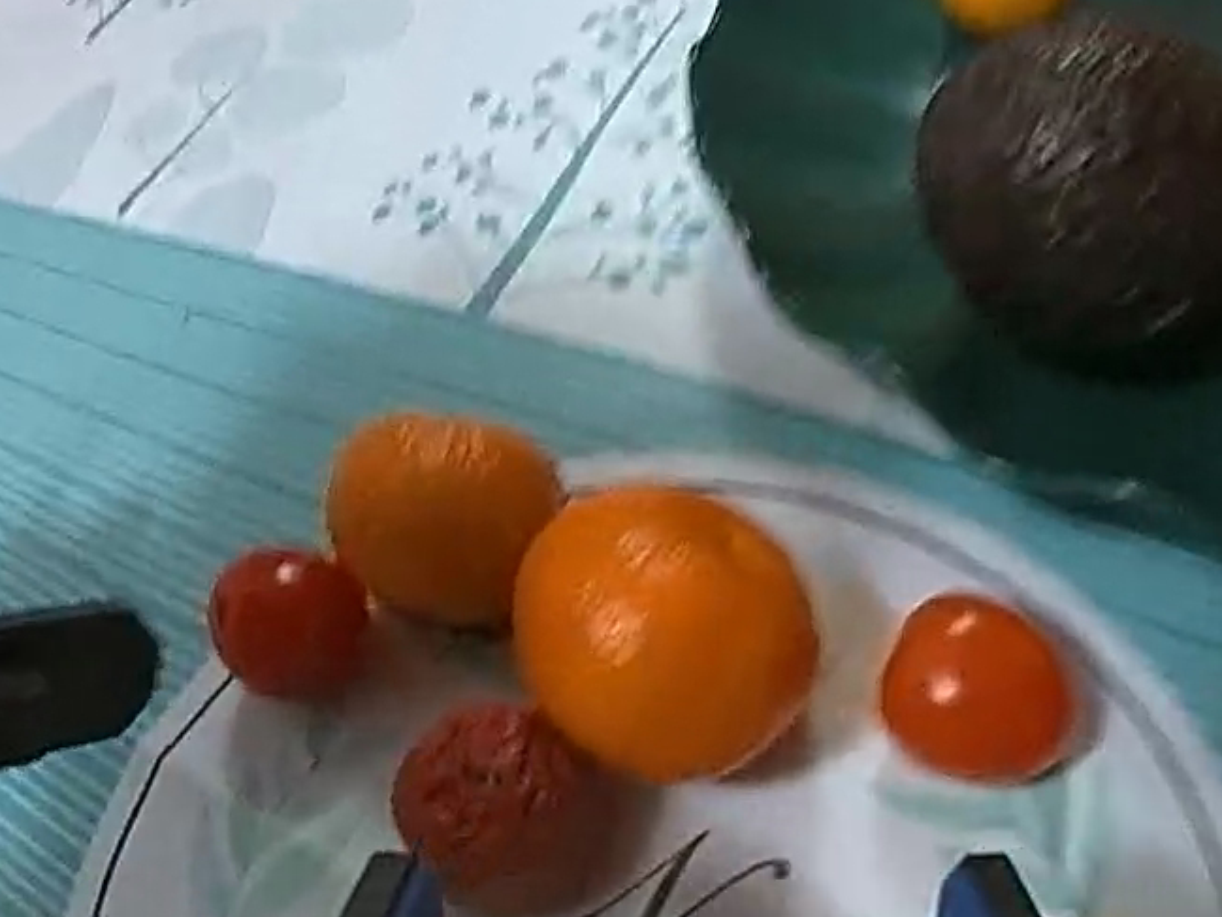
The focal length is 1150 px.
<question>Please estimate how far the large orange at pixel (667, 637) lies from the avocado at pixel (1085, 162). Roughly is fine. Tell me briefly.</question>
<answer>Around 98 mm, point to point.</answer>
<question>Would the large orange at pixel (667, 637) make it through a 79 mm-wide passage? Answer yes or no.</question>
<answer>Yes.</answer>
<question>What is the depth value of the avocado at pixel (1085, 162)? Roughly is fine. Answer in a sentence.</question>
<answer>I'd estimate 164 mm.</answer>
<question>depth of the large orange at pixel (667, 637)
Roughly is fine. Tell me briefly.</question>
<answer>Around 153 mm.</answer>
